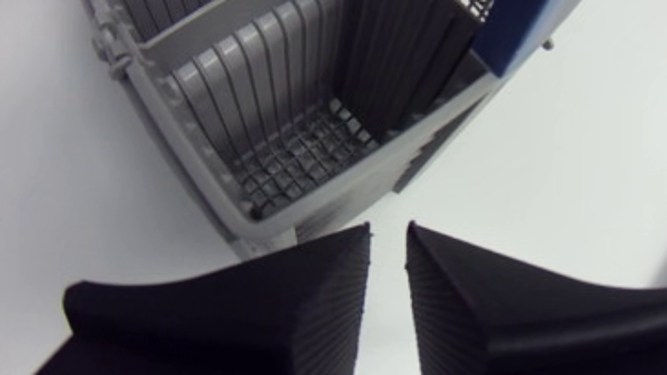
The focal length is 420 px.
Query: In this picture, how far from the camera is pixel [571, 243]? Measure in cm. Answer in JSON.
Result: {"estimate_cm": 20.0}
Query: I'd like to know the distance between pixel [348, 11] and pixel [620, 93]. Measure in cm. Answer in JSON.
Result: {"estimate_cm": 20.6}
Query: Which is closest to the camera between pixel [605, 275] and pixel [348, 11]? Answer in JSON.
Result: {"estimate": "pixel [348, 11]"}
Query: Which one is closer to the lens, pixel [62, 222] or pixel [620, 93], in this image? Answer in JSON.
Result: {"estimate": "pixel [62, 222]"}
